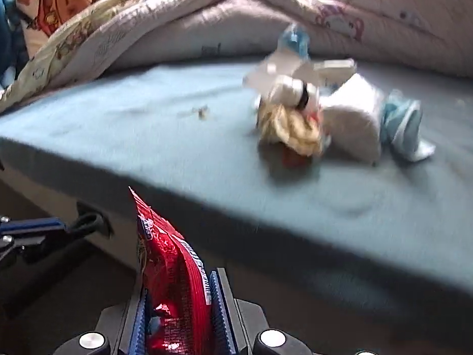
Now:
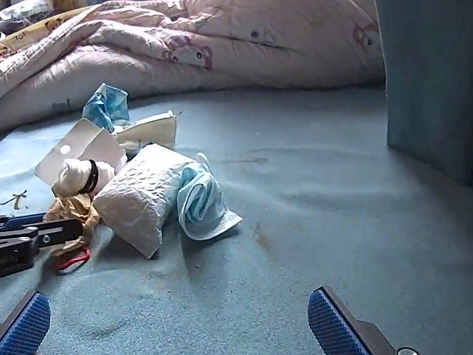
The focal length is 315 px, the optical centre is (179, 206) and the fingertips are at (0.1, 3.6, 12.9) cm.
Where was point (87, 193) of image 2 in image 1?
[299, 109]
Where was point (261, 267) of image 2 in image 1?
[460, 187]
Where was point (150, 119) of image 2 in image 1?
[334, 64]
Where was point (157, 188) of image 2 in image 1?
[373, 112]
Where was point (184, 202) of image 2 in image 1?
[400, 124]
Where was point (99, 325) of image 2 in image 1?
[350, 206]
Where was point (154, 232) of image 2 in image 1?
[376, 144]
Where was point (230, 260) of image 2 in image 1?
[434, 178]
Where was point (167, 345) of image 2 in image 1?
[413, 227]
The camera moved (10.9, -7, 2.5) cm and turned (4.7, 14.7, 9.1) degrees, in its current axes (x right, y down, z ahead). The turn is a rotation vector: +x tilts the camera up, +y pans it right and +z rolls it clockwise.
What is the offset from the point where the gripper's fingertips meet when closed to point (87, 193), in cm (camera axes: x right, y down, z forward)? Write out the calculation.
Match in image 1: (299, 109)
Lens distortion: too large to triangulate
Depth ≈ 26.0 cm
Right of the camera ≈ -7.8 cm
Down from the camera ≈ -1.1 cm
Offset = (right, down, depth) - fingertips = (-7.8, -1.1, 26.0) - (0.1, 3.6, 12.9) = (-7.9, -4.7, 13.1) cm
Between the fingers? no
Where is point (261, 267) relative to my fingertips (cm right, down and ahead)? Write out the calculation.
Match in image 1: (460, 187)
Lens distortion: too large to triangulate
Depth ≈ 19.8 cm
Right of the camera ≈ 5.4 cm
Down from the camera ≈ 4.0 cm
Offset = (right, down, depth) - fingertips = (5.4, 4.0, 19.8) - (0.1, 3.6, 12.9) = (5.3, 0.4, 6.9) cm
Between the fingers? no
